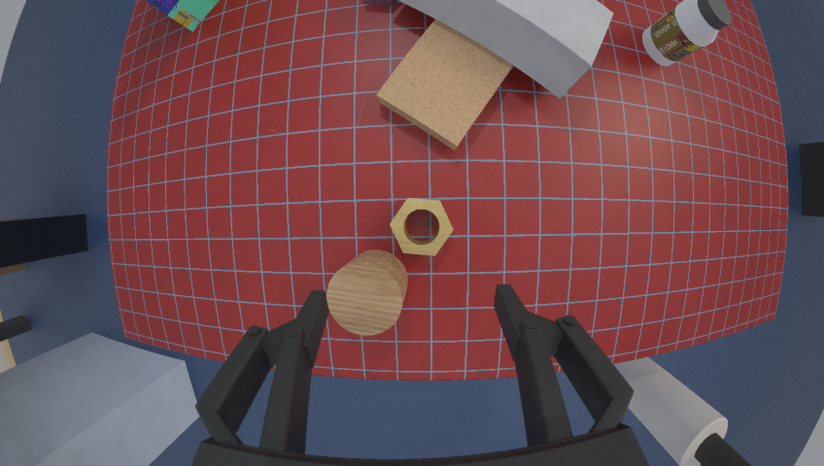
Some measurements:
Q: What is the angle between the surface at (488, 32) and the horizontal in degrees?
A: 73
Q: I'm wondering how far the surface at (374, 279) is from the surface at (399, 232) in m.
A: 0.042
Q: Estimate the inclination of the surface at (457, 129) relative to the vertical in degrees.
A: 90
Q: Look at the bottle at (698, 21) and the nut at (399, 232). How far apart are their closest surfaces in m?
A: 0.253
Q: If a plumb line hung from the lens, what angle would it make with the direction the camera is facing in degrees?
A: 6
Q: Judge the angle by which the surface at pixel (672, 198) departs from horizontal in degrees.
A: 0
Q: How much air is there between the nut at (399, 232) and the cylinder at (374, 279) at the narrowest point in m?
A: 0.010
